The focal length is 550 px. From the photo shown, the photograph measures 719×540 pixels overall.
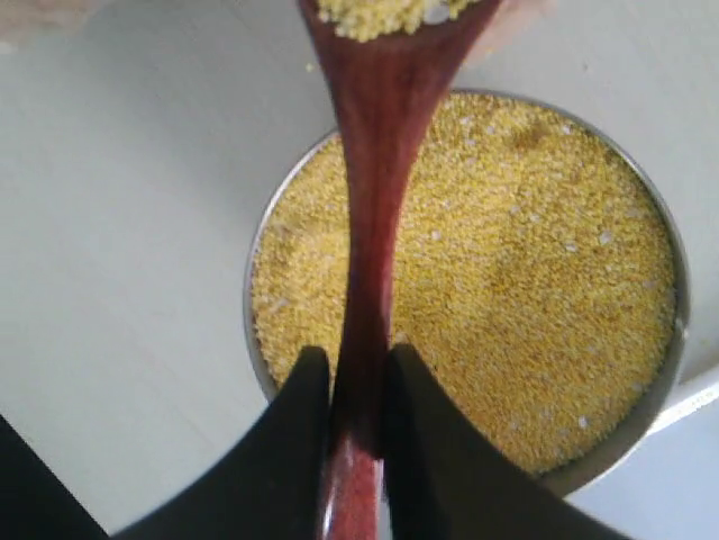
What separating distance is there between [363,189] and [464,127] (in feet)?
0.352

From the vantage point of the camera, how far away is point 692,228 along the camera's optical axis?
0.797ft

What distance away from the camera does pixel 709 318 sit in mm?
252

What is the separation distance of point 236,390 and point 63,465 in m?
0.106

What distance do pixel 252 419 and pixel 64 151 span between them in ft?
0.526

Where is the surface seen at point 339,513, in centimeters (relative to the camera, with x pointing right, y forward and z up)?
(-0.3, 10.6, -5.1)

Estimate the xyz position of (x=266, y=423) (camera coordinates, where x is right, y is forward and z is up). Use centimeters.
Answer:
(-1.4, 8.7, -2.7)

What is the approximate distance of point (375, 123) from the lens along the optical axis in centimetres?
9.8

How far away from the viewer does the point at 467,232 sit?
201 millimetres

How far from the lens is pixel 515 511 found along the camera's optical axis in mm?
64

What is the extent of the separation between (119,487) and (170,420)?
0.052 metres

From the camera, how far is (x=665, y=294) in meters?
0.181

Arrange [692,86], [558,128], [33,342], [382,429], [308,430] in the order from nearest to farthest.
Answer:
[308,430] → [382,429] → [558,128] → [692,86] → [33,342]

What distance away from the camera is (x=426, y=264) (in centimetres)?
20.7

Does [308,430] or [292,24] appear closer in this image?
[308,430]

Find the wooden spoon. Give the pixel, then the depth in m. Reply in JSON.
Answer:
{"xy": [375, 170], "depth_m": 0.099}

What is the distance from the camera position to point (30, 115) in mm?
265

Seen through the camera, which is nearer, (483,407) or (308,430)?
(308,430)
